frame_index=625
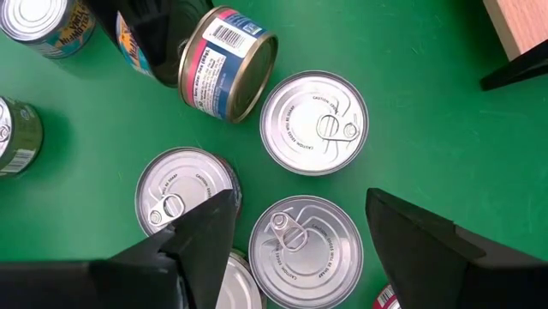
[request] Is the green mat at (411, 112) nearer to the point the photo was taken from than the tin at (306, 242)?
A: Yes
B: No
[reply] B: No
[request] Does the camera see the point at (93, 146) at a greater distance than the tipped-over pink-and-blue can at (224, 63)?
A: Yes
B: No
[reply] A: Yes
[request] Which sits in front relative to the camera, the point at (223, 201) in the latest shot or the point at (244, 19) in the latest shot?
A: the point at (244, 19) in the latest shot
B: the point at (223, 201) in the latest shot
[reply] B: the point at (223, 201) in the latest shot
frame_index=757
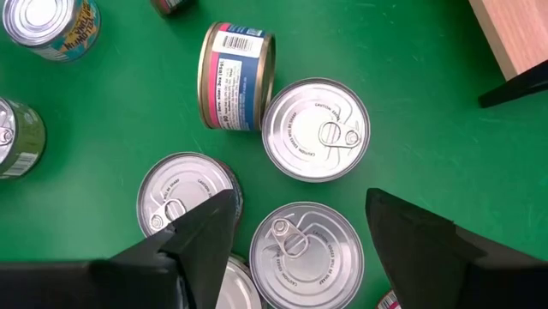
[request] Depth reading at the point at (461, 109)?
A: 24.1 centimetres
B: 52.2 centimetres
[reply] A: 24.1 centimetres
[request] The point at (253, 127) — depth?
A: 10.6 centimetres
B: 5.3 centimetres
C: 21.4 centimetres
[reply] C: 21.4 centimetres
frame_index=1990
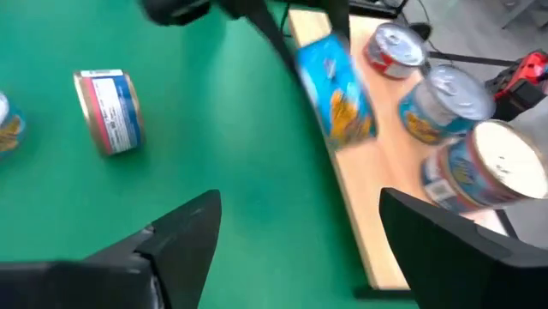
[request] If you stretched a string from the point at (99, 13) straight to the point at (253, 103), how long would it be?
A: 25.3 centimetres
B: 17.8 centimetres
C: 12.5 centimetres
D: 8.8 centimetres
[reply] A: 25.3 centimetres
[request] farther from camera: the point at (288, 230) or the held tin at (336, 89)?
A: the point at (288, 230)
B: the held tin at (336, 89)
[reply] A: the point at (288, 230)
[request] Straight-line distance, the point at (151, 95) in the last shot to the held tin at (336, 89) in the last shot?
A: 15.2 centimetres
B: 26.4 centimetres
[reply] B: 26.4 centimetres
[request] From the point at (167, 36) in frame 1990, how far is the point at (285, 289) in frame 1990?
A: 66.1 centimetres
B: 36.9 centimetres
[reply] B: 36.9 centimetres
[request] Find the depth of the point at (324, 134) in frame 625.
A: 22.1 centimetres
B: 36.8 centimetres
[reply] A: 22.1 centimetres
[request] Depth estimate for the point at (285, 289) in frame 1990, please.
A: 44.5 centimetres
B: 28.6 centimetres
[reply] B: 28.6 centimetres
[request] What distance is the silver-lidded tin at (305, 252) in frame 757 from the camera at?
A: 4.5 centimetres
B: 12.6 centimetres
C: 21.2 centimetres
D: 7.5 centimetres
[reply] C: 21.2 centimetres
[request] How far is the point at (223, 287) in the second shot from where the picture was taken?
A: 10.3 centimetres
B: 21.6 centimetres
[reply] B: 21.6 centimetres
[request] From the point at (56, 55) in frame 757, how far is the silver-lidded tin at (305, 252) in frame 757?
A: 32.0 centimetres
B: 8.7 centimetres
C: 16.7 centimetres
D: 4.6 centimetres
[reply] A: 32.0 centimetres
